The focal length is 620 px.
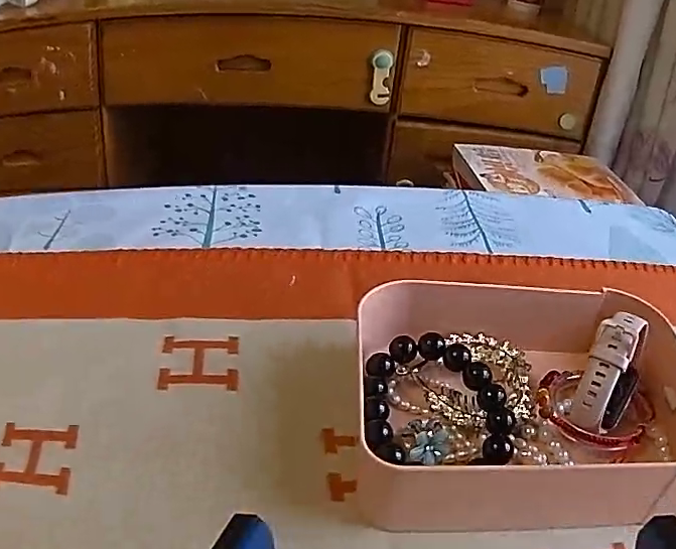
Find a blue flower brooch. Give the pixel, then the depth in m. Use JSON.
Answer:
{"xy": [425, 440], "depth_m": 0.283}

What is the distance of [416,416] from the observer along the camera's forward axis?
0.306 metres

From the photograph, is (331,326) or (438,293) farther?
(331,326)

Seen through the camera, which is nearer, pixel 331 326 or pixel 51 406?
pixel 51 406

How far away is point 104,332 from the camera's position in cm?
35.7

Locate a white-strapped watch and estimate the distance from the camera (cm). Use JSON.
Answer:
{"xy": [605, 370], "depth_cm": 26.7}

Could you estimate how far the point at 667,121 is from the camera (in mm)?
930

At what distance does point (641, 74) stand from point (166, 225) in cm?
83.8

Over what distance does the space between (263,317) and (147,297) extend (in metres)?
0.079

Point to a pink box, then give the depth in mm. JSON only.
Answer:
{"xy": [510, 506], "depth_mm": 243}

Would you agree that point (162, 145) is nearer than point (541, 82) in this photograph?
No

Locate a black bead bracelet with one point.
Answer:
(450, 389)

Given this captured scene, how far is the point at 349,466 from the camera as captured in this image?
0.284 metres

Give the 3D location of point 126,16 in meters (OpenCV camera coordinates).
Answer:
(-0.353, -0.421, 0.905)

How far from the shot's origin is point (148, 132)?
45.40 inches

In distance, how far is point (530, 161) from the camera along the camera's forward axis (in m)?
0.861

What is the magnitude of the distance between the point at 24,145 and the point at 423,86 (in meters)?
0.708

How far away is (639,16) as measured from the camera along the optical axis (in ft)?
2.831

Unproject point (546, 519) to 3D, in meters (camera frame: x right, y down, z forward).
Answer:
(0.092, 0.109, 0.250)

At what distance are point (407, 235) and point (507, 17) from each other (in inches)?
27.32

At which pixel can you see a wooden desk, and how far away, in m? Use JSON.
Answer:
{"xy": [270, 55], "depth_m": 0.949}

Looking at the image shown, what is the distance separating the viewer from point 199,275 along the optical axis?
408 mm
